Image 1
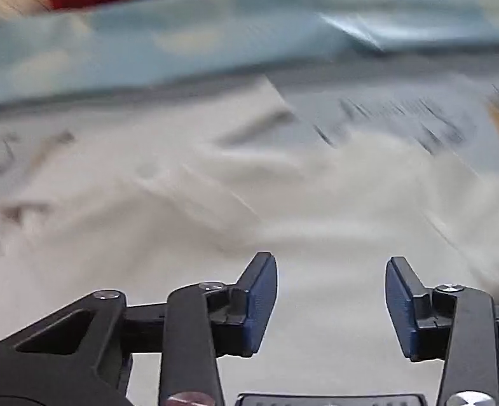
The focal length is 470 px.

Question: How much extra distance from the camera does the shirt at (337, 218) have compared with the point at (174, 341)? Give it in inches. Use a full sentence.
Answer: The additional distance from the camera to the shirt at (337, 218), beyond the point at (174, 341), is 14.8 inches.

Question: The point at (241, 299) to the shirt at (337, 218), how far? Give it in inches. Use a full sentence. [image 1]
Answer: The real-world distance between the point at (241, 299) and the shirt at (337, 218) is approximately 14.4 inches.

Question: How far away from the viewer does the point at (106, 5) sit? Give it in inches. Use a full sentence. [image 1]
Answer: The point at (106, 5) is at a depth of 35.4 inches.

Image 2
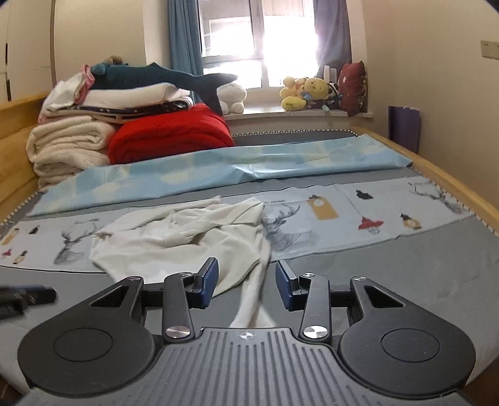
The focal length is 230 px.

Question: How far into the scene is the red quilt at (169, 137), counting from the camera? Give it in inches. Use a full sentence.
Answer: The red quilt at (169, 137) has a depth from the camera of 36.5 inches.

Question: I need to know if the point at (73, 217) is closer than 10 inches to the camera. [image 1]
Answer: no

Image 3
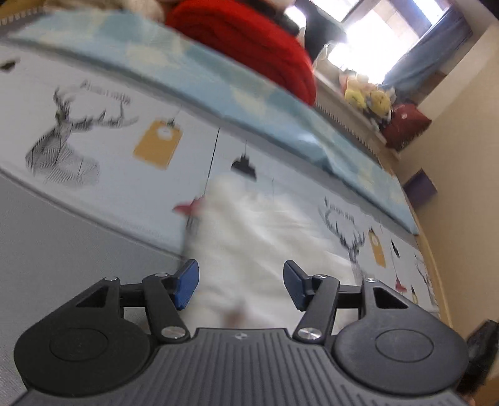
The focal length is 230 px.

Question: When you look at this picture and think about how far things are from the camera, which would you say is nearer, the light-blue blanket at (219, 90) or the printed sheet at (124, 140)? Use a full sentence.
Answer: Of the light-blue blanket at (219, 90) and the printed sheet at (124, 140), the one in front from the camera's view is the printed sheet.

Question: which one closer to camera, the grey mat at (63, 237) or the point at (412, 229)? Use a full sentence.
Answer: Depth-wise, of the grey mat at (63, 237) and the point at (412, 229), the nearer is the grey mat at (63, 237).

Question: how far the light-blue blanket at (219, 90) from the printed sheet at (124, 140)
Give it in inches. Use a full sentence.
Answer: The light-blue blanket at (219, 90) and the printed sheet at (124, 140) sit about 13.2 inches from each other.

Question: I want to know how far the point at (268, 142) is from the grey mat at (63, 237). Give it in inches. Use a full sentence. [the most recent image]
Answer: The vector from the point at (268, 142) to the grey mat at (63, 237) has a length of 20.4 inches.

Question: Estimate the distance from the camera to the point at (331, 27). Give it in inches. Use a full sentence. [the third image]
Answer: In camera coordinates, the point at (331, 27) has a depth of 25.9 inches.

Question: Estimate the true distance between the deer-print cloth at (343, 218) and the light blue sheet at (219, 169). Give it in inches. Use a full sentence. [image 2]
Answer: The light blue sheet at (219, 169) lies at a distance from the deer-print cloth at (343, 218) of about 20.3 inches.

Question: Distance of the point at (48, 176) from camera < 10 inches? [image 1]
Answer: no

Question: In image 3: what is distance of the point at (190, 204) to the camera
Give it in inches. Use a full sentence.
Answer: The camera sees the point at (190, 204) at a depth of 13.2 inches.

